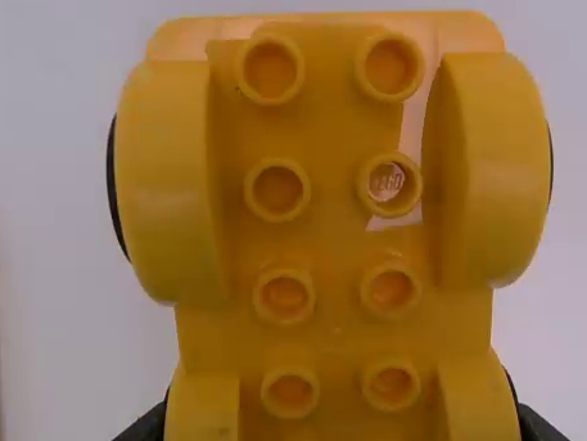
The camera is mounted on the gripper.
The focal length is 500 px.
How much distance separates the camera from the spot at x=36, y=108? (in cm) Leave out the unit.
29.0

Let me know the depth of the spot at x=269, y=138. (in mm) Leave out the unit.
72

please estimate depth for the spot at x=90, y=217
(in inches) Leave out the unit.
11.0

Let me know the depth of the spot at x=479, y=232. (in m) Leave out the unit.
0.064

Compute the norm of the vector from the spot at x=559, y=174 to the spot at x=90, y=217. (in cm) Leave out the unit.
24.3

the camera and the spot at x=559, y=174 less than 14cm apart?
Nope

